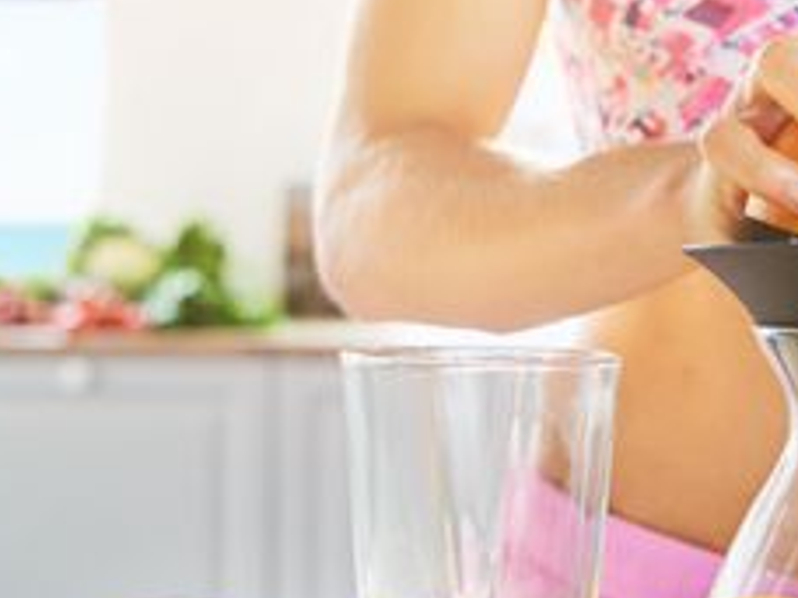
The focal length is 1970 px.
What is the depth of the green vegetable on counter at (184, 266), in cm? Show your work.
Edges: (69, 255), (275, 318)
Physical size ≈ 37.8 cm
Size in the image = √((275 - 69)² + (318 - 255)²) = 215 px
Distance = focal length × physical size / size in the image = 1970 × 37.8 / 215 = 346.4 cm
